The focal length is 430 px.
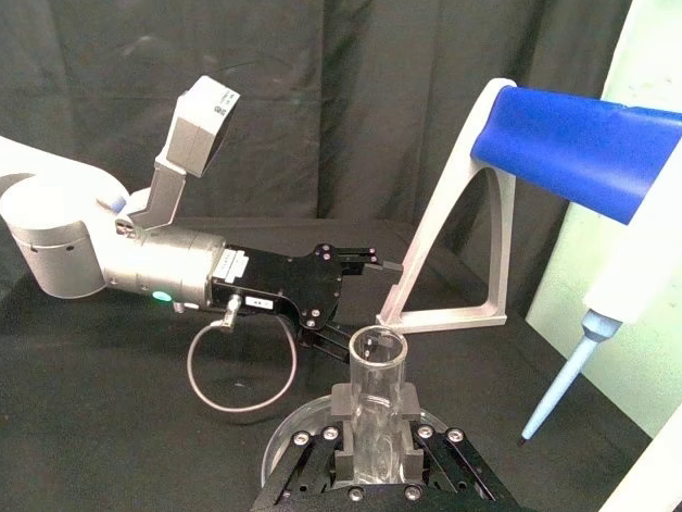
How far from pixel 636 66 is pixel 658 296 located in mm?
376

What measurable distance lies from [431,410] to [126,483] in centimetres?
25.7

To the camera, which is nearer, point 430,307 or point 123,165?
point 430,307

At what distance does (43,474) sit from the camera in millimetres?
295

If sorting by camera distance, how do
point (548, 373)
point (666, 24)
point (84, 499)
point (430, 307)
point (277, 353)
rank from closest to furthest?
point (84, 499) < point (277, 353) < point (548, 373) < point (430, 307) < point (666, 24)

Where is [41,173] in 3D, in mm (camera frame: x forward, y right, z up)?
(328, -231, 64)

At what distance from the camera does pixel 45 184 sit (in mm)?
309

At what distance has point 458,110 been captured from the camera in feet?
2.46

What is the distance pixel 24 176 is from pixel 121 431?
0.21 m

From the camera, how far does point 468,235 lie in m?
0.89

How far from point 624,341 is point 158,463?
763 mm

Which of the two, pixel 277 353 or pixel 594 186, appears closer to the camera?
pixel 594 186

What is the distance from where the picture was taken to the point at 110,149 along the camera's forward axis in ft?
2.23

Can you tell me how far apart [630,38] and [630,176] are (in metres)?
0.62

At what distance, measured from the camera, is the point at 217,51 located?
639mm

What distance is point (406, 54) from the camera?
696 millimetres

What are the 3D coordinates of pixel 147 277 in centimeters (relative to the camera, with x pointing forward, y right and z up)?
(31.3, -14.2, -1.6)

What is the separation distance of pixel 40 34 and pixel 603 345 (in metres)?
1.04

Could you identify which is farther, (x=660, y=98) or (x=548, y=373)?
(x=660, y=98)

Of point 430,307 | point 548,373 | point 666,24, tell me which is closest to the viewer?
point 548,373

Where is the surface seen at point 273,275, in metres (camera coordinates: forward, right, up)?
(0.334, -0.053, -0.015)

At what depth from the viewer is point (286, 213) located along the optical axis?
78.6 centimetres

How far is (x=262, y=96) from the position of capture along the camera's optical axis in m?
0.68
